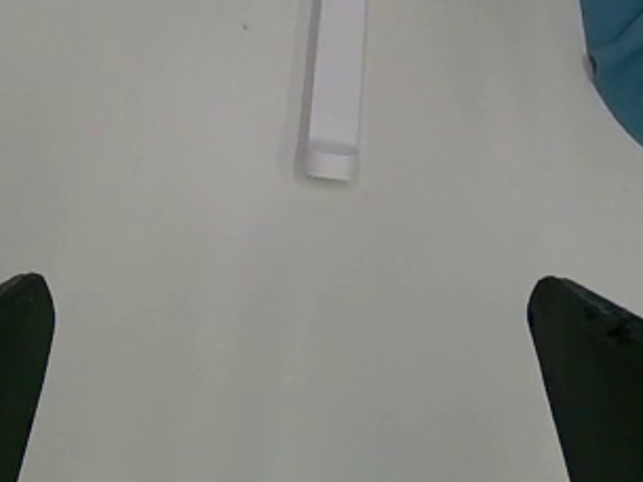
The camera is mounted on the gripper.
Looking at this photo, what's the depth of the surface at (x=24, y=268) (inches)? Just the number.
17.1
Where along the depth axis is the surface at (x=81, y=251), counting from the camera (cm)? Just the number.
44.2
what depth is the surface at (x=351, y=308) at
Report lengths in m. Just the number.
0.452
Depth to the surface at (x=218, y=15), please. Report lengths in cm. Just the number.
51.8
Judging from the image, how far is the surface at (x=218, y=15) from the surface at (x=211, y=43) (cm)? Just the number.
2.2
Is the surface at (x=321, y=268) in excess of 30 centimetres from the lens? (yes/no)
Yes
